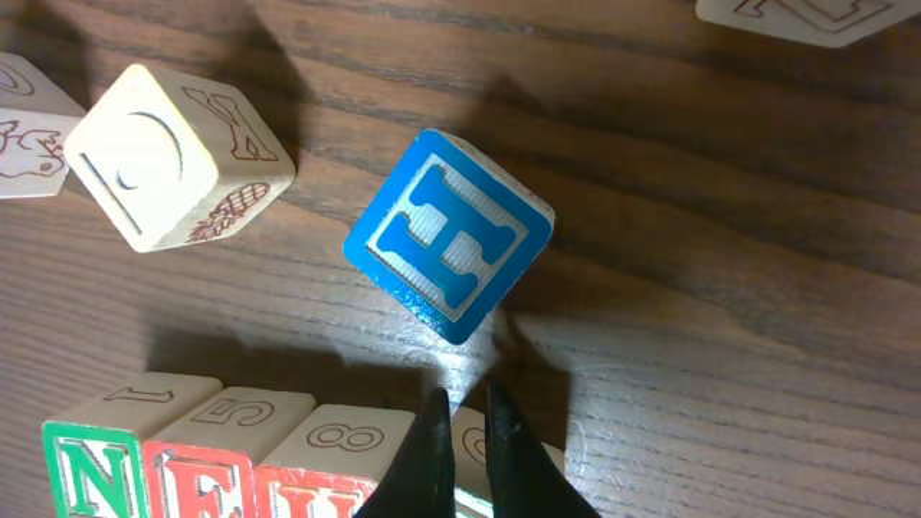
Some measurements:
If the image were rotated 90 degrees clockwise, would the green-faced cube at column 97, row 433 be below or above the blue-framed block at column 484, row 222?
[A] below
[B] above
B

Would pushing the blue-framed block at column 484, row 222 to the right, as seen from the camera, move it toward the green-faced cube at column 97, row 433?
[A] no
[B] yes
A

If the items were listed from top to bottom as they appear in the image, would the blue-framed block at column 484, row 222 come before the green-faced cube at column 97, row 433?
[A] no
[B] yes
B

